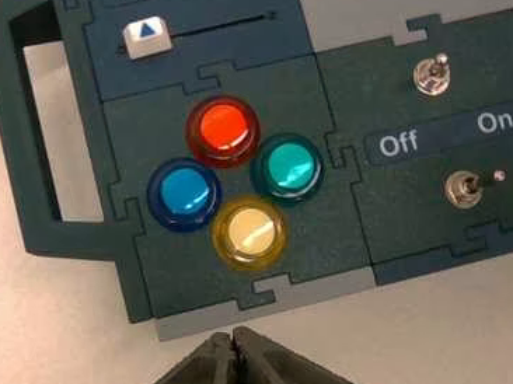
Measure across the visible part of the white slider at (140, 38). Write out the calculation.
True span ~ 2.0 cm
Edges: (124, 43), (169, 31)
Apparent span = sqrt((169 - 124)**2 + (43 - 31)**2) = 47 px
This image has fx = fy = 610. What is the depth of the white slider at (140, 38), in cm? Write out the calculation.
Depth = focal length * true span / apparent span = 610 * 2.0 / 47 = 26.0 cm
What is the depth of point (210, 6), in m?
0.274
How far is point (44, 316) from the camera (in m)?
0.311
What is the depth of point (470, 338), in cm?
35.2
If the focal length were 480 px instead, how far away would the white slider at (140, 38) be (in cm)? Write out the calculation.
Depth = focal length * true span / apparent span = 480 * 2.0 / 47 = 20.4 cm
